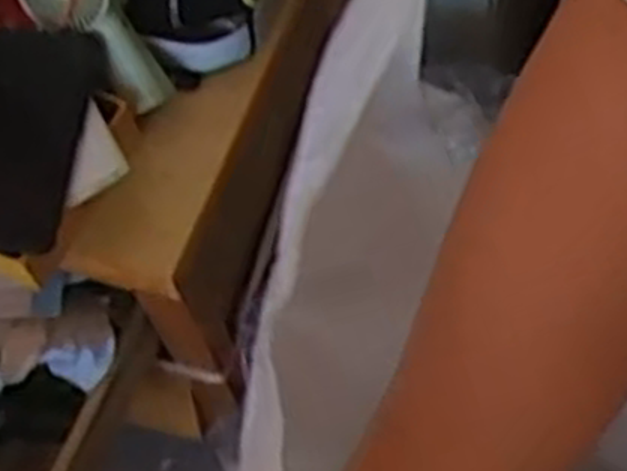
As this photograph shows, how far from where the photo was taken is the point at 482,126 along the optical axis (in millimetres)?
1079

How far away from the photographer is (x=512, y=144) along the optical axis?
1.079 ft

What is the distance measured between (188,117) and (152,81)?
4.1cm

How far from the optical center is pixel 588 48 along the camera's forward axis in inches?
12.47

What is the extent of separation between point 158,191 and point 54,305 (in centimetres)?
11.8

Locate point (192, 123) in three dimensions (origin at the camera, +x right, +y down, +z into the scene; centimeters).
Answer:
(-8.9, -8.4, 87.8)

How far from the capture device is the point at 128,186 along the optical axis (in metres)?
0.849

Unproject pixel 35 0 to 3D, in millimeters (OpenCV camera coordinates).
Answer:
(-196, -167, 840)

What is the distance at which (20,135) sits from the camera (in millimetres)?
1074

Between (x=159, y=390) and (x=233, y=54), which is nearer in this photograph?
(x=233, y=54)

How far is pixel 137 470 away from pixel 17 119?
42.0 cm

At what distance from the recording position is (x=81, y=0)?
83.2 centimetres

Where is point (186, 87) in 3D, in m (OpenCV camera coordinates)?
(-0.097, -0.113, 0.900)

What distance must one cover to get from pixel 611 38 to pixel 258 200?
2.282 ft

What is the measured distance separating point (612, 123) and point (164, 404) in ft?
2.832

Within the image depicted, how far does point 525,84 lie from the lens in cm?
32.8

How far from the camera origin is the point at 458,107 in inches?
41.95

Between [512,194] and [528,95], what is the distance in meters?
0.029

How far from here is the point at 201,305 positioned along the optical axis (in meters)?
1.018
